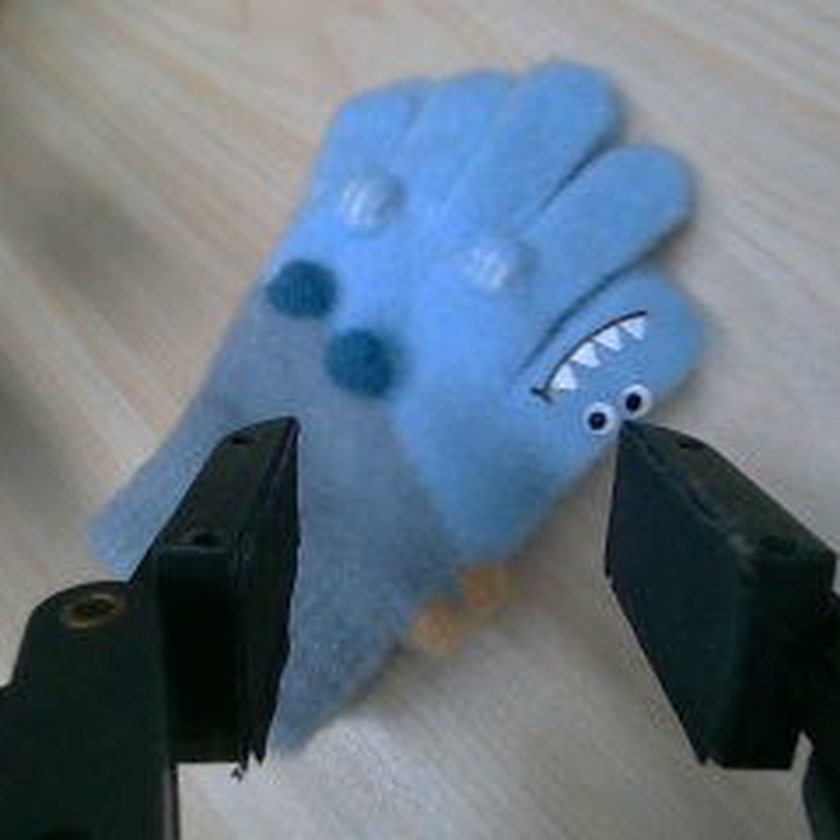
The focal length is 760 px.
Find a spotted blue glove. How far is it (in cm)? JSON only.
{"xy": [460, 330], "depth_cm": 14.5}
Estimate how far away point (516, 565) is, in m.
0.145
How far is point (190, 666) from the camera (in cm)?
7.2
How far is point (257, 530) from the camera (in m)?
0.077
